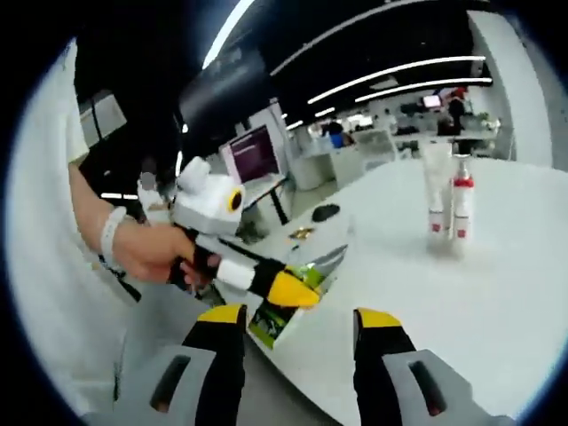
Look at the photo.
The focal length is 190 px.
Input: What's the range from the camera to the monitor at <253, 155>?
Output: 0.78 meters
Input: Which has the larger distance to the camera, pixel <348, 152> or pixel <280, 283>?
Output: Pixel <348, 152>
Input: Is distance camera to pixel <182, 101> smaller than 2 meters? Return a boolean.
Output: True
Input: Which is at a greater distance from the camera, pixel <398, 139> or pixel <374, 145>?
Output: Pixel <398, 139>
